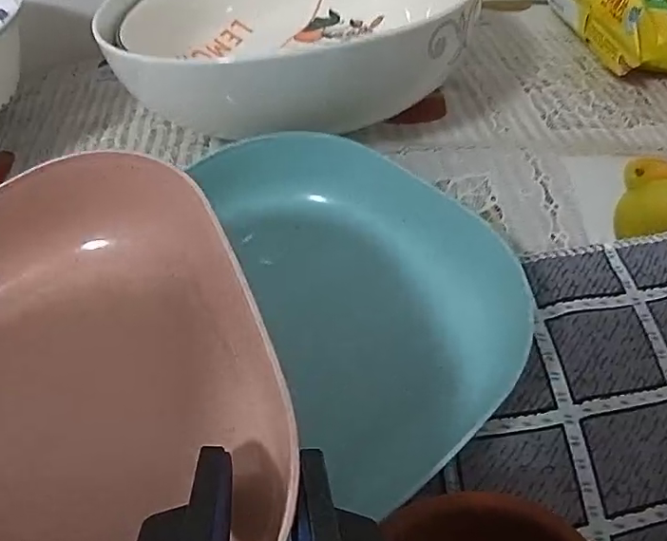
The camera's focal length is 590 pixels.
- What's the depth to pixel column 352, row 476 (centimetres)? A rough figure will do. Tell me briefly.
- Approximately 17 cm.
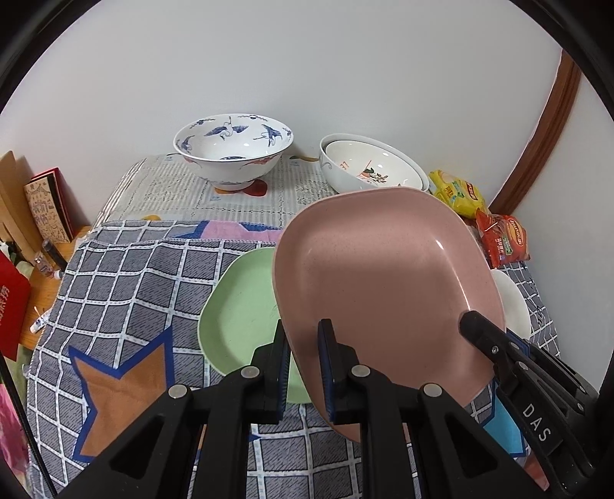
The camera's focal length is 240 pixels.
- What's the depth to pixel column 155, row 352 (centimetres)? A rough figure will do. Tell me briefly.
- Approximately 17 cm.
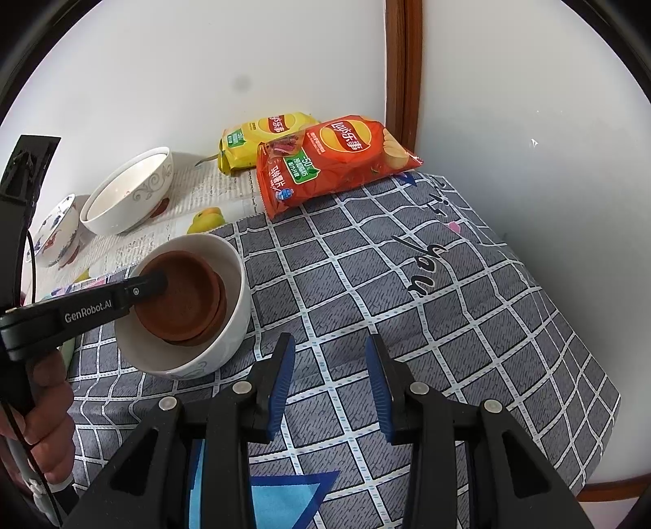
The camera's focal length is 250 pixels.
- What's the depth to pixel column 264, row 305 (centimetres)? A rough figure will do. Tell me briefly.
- Approximately 21 cm.
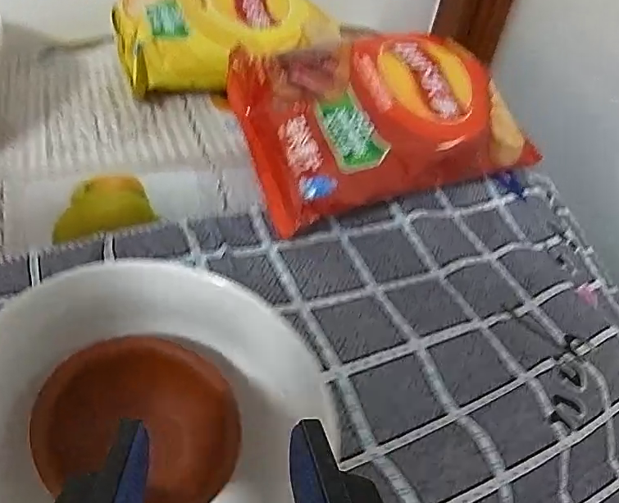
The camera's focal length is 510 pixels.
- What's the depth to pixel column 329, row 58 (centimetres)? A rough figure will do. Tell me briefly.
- Approximately 28 cm.
